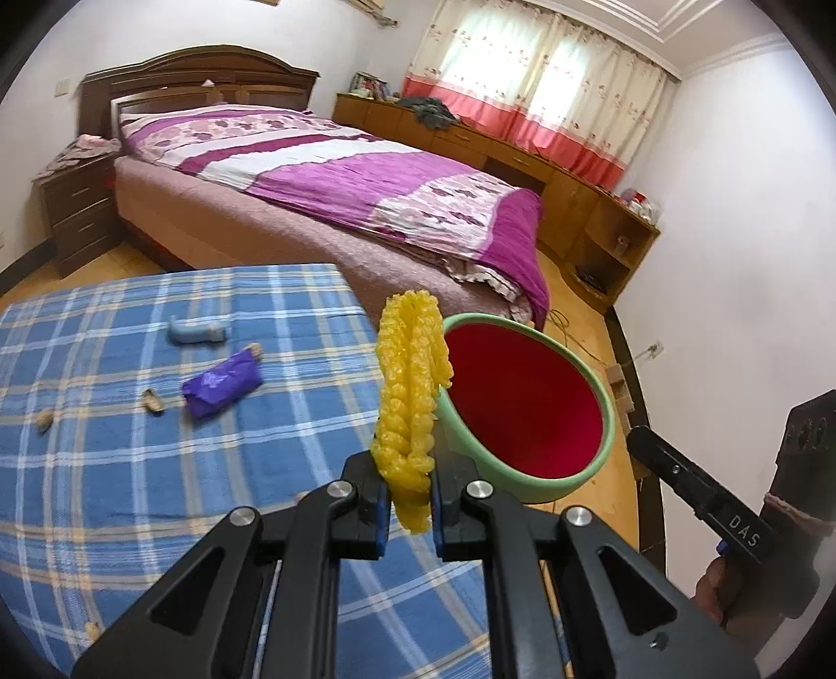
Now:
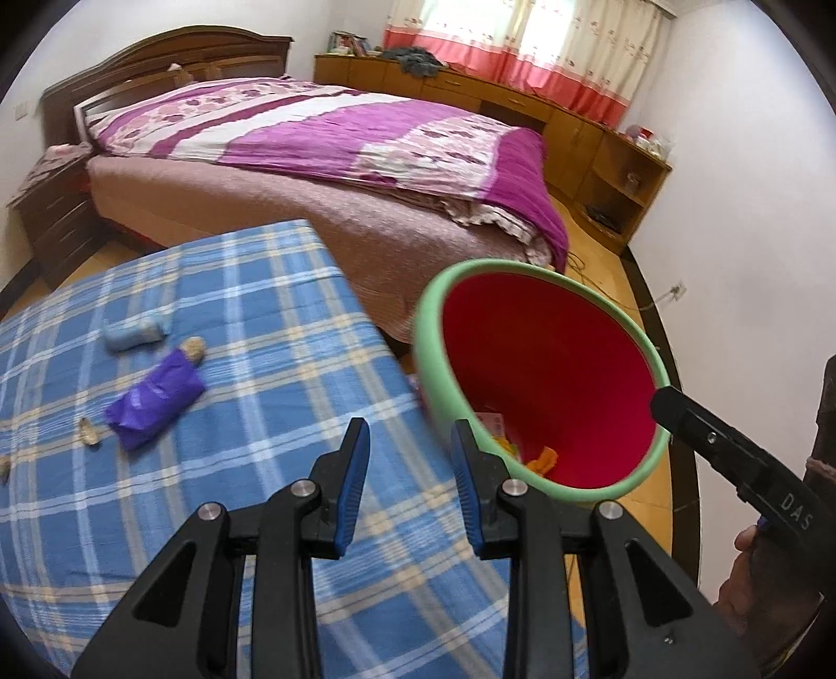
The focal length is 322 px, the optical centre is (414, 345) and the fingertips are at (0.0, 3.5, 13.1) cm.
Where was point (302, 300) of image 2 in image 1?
[336, 328]
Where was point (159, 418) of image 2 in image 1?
[227, 397]
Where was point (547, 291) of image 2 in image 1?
[526, 343]
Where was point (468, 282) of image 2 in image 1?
[460, 330]
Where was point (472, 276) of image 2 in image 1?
[463, 325]
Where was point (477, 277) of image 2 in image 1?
[467, 326]
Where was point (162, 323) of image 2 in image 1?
[226, 328]
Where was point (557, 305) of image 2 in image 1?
[533, 356]
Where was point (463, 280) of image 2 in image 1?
[455, 328]
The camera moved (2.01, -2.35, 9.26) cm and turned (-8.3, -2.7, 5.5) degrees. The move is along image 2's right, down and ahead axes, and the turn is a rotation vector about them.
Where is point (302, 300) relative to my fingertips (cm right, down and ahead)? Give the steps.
In image 1: (336, 328)
Lens distortion: too large to triangulate
Estimated depth ~ 26.2 cm
Right of the camera ~ -9.6 cm
Down from the camera ~ -3.9 cm
From the fingertips = (right, down, depth) - fingertips = (-9.6, -3.9, 26.2) - (0.0, 3.5, 13.1) = (-9.6, -7.4, 13.1) cm
Between the fingers? no
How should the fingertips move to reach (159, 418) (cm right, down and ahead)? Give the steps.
In image 1: (227, 397)
Lens distortion: too large to triangulate
Estimated depth ~ 15.2 cm
Right of the camera ~ -16.2 cm
Down from the camera ~ 4.6 cm
From the fingertips = (right, down, depth) - fingertips = (-16.2, 4.6, 15.2) - (0.0, 3.5, 13.1) = (-16.2, 1.1, 2.1) cm
Between the fingers? no
